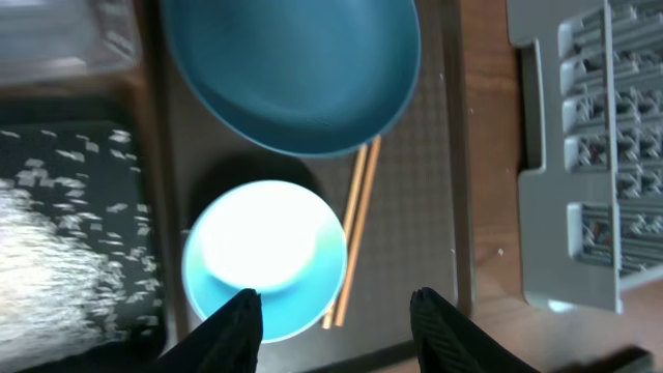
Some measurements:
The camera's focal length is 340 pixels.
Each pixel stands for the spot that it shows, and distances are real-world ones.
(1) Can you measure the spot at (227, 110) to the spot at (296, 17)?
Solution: 0.107 metres.
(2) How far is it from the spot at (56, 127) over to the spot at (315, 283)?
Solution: 0.224 metres.
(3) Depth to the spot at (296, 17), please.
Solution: 0.294 metres.
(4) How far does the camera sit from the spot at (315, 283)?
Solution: 0.286 metres.
